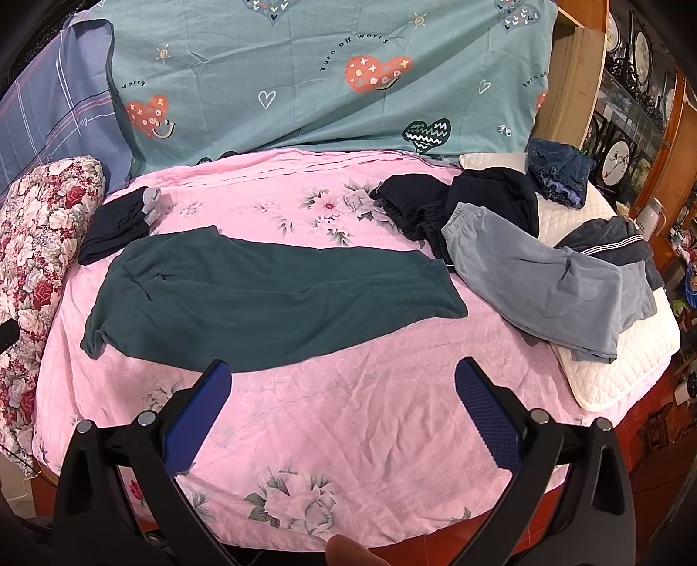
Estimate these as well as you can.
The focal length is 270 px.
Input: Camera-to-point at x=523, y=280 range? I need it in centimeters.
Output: About 39.0 cm
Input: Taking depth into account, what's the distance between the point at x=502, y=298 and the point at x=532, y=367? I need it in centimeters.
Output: About 13.3 cm
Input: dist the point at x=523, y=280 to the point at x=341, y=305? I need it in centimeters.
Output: About 31.8 cm
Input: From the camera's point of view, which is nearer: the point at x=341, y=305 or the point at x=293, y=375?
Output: The point at x=293, y=375
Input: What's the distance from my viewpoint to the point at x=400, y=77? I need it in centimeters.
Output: About 48.1 cm
